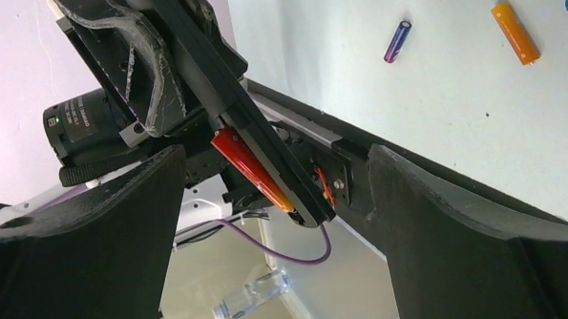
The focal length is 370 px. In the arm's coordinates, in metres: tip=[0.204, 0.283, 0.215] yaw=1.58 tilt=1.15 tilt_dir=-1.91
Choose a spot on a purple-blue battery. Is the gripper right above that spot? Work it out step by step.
Purple-blue battery: at (404, 26)
Spot straight below the gripper: (276, 151)
Gap right in the image ≈ -0.128 m (measured parallel to the ground, though from here the point appears right of the landing spot)
Gap up in the image ≈ -0.020 m (measured parallel to the ground, though from here the point appears above the landing spot)
Image right, in the arm's axes = (cos(yaw), sin(yaw)) = (cos(1.58), sin(1.58)) = (-0.009, 1.000)
Image up, in the arm's axes = (-sin(yaw), cos(yaw)) = (-1.000, -0.009)
Move = gap right * image right + gap up * image up = -0.128 * (-0.009, 1.000) + (-0.020) * (-1.000, -0.009) = (0.021, -0.128) m
Target = tip + move = (0.204, 0.283) + (0.021, -0.128) = (0.225, 0.155) m
Distance to move = sqrt(0.021^2 + (-0.128)^2) = 0.130 m
Lined up (within 0.02 m)? 0.130 >= 0.02, so no
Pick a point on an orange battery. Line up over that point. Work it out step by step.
Orange battery: at (503, 13)
Spot straight below the gripper: (276, 151)
Gap right in the image ≈ -0.045 m (measured parallel to the ground, though from here the point appears right of the landing spot)
Gap up in the image ≈ 0.015 m
Image right, in the arm's axes = (cos(yaw), sin(yaw)) = (cos(1.58), sin(1.58)) = (-0.009, 1.000)
Image up, in the arm's axes = (-sin(yaw), cos(yaw)) = (-1.000, -0.009)
Move = gap right * image right + gap up * image up = -0.045 * (-0.009, 1.000) + 0.015 * (-1.000, -0.009) = (-0.015, -0.045) m
Target = tip + move = (0.204, 0.283) + (-0.015, -0.045) = (0.189, 0.238) m
Distance to move = sqrt((-0.015)^2 + (-0.045)^2) = 0.047 m
Lined up before moving (within 0.02 m)? 0.047 >= 0.02, so no
